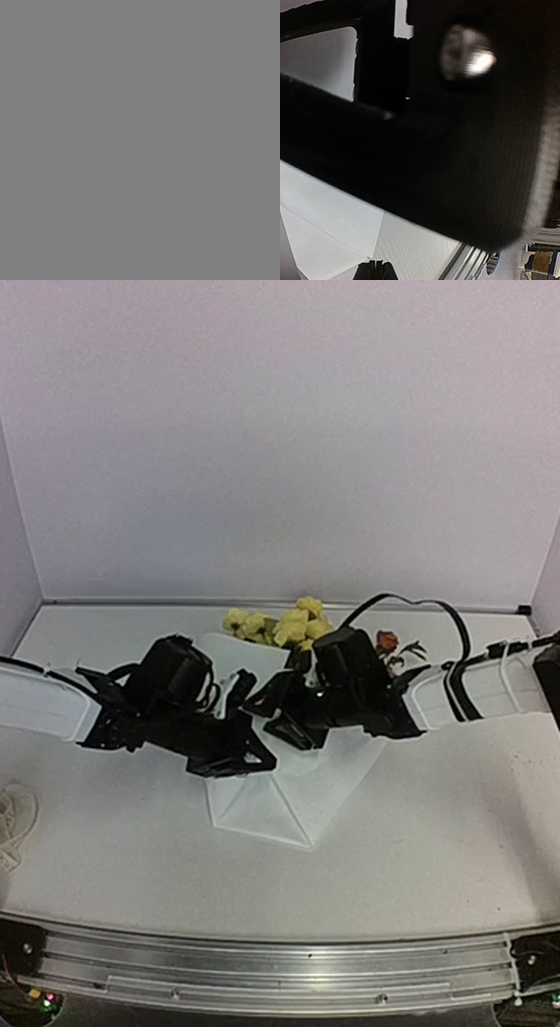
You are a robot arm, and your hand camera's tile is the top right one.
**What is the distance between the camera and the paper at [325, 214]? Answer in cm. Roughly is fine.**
18 cm

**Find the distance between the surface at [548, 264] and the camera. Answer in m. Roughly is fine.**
0.70 m

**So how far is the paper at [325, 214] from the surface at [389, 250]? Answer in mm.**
92 mm

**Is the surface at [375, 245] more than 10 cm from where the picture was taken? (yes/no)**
yes

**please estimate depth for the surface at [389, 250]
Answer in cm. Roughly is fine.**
24 cm

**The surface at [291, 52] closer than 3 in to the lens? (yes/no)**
no

